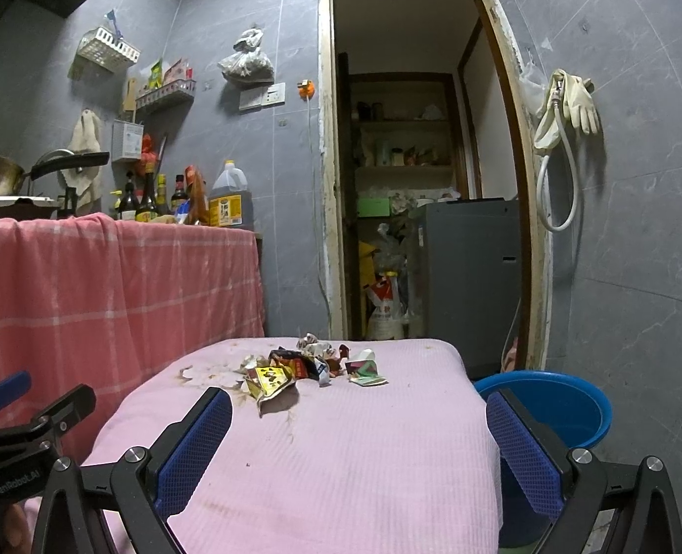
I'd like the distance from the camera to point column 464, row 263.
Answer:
49.4 inches.
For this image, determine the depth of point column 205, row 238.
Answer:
24.2 inches.
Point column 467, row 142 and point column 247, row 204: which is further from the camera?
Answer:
Point column 467, row 142.
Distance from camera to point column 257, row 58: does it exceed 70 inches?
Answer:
Nope.
